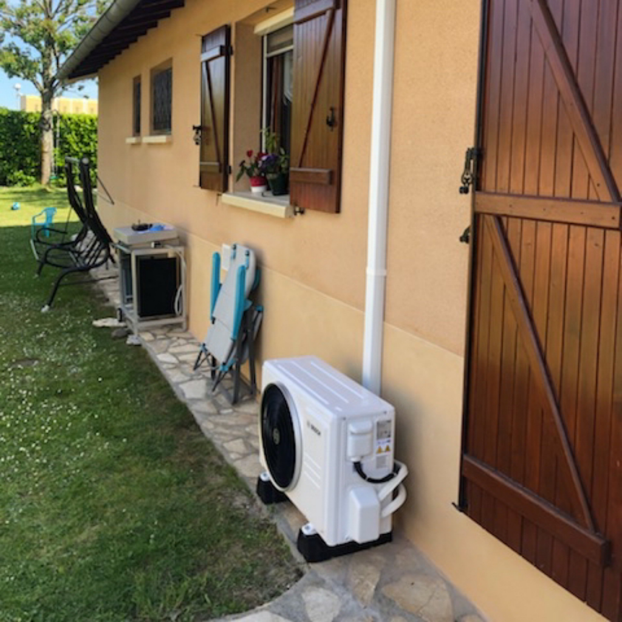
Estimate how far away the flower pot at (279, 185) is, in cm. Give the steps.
Endpoints: (277, 173), (277, 196)
Physical size ~ 17.4 cm
Size in pixels = 196 - 173 = 23 px
Focal length ~ 680 px
Depth = focal length * physical size / size in pixels = 680 * 17.4 / 23 = 514.4 cm
